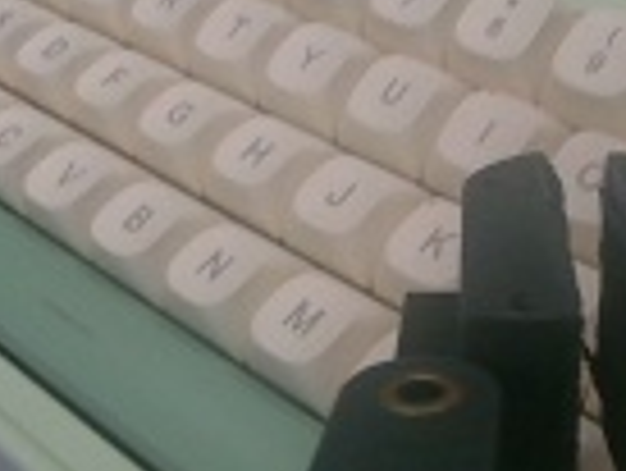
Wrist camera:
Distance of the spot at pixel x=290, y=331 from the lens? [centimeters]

The camera is 14.0 centimeters from the spot at pixel x=290, y=331.

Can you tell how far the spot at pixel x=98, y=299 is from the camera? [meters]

That's 0.158 meters.

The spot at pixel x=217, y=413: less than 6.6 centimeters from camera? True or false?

False

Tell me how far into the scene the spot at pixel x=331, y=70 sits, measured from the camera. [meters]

Somewhere near 0.165 meters.

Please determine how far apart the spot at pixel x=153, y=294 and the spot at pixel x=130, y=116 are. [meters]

Best guess: 0.037 meters.

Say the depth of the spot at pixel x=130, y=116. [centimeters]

Roughly 17.9 centimeters from the viewpoint.

